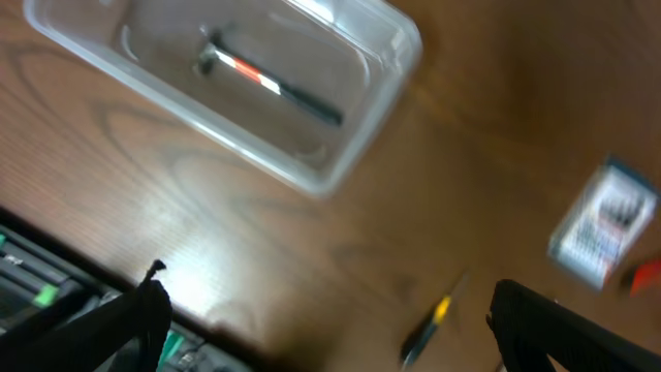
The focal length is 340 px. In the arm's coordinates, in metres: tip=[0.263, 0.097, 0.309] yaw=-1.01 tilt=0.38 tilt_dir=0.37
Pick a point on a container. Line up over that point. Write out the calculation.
Container: at (338, 47)
Where the gripper would land: (308, 197)
Error right in the picture ≈ 0.034 m
Error up in the picture ≈ 0.183 m
Picture right, in the arm's axes = (cos(yaw), sin(yaw)) = (cos(-1.01), sin(-1.01)) = (0.532, -0.847)
Picture up, in the arm's axes = (-sin(yaw), cos(yaw)) = (0.847, 0.532)
Move = error right · picture right + error up · picture up = 0.034 · (0.532, -0.847) + 0.183 · (0.847, 0.532) = (0.173, 0.069) m
New position = tip + move = (0.263, 0.097) + (0.173, 0.069) = (0.436, 0.166) m
Distance to move = √(0.173² + 0.069²) = 0.186 m
Lined up before moving (within 0.02 m)? 0.186 ≥ 0.02, so no
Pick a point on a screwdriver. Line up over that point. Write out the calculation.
Screwdriver: at (416, 341)
Where the gripper would land: (308, 197)
Error right in the picture ≈ 0.141 m
Error up in the picture ≈ -0.189 m
Picture right, in the arm's axes = (cos(yaw), sin(yaw)) = (cos(-1.01), sin(-1.01)) = (0.532, -0.847)
Picture up, in the arm's axes = (-sin(yaw), cos(yaw)) = (0.847, 0.532)
Move = error right · picture right + error up · picture up = 0.141 · (0.532, -0.847) + (-0.189) · (0.847, 0.532) = (-0.085, -0.220) m
New position = tip + move = (0.263, 0.097) + (-0.085, -0.220) = (0.178, -0.123) m
Distance to move = √((-0.085)² + (-0.220)²) = 0.236 m
Lined up before moving (within 0.02 m)? 0.236 ≥ 0.02, so no
